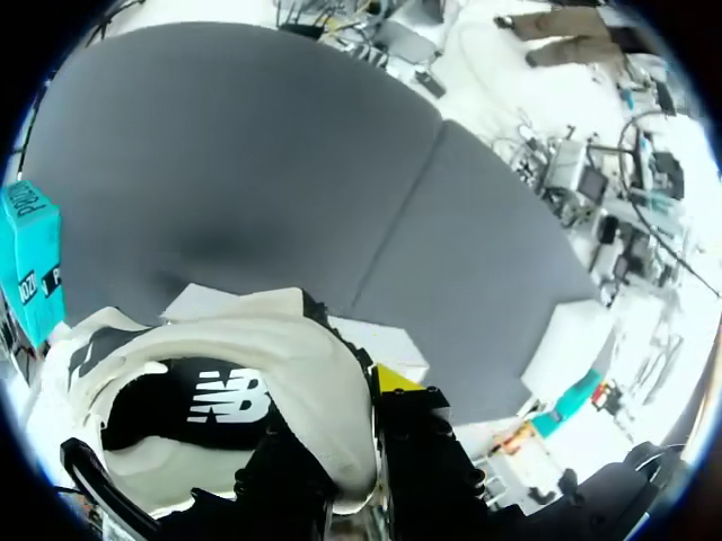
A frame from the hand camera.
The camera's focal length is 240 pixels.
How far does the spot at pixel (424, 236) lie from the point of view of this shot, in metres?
0.359 m
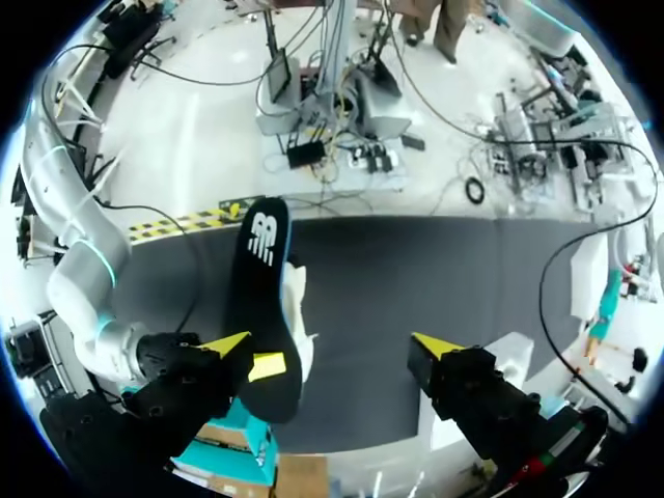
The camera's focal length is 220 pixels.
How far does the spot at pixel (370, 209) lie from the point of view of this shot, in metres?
1.197 m
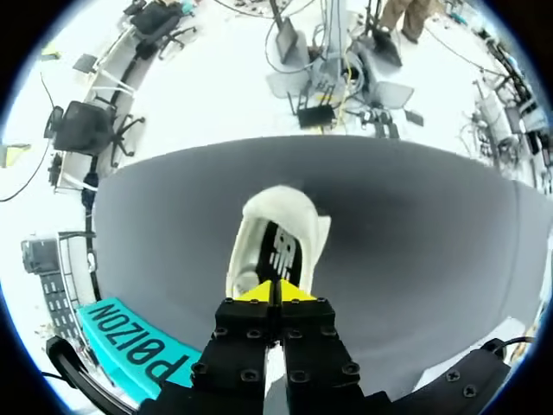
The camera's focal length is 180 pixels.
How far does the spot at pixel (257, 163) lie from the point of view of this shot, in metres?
0.250 m
